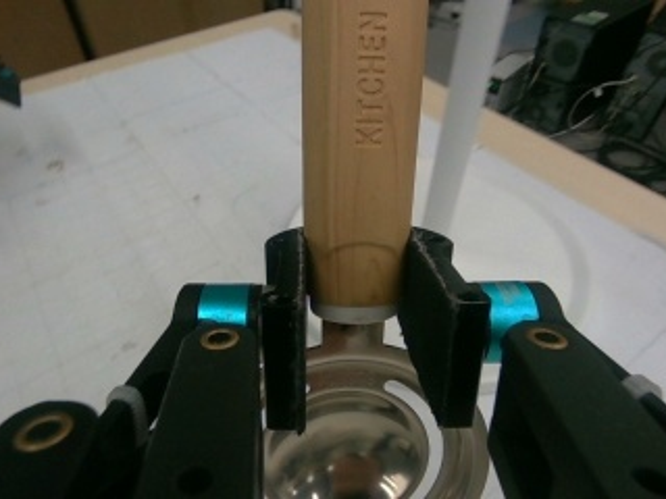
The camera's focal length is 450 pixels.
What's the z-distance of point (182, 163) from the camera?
412 millimeters
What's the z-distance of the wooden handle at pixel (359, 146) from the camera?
91 millimeters
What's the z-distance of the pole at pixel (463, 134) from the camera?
248 millimeters
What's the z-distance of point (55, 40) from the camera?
1582 millimeters
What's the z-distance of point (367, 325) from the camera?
100 millimeters
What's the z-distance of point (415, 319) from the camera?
94 millimeters
